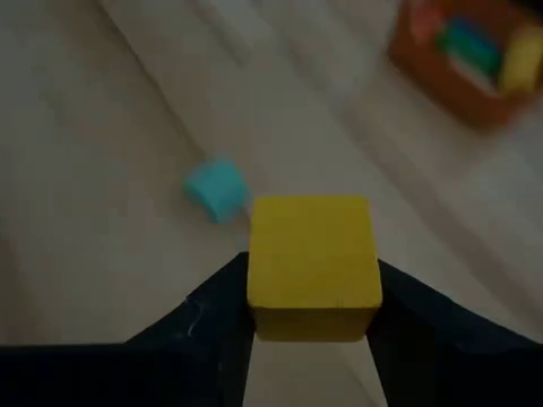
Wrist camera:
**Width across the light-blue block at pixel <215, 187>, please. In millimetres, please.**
38mm.

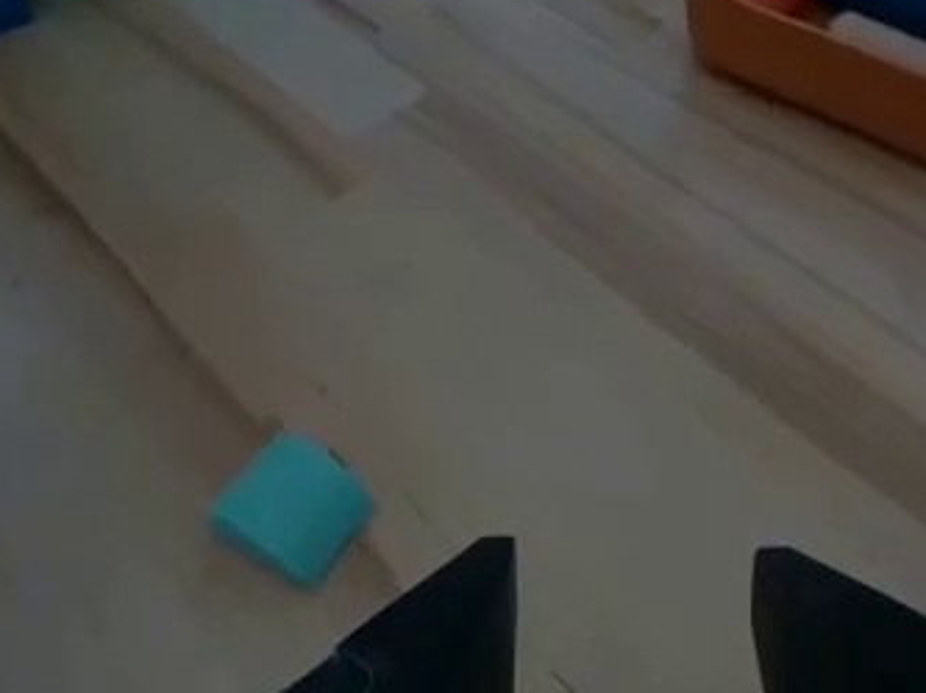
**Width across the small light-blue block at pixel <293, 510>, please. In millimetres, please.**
34mm.

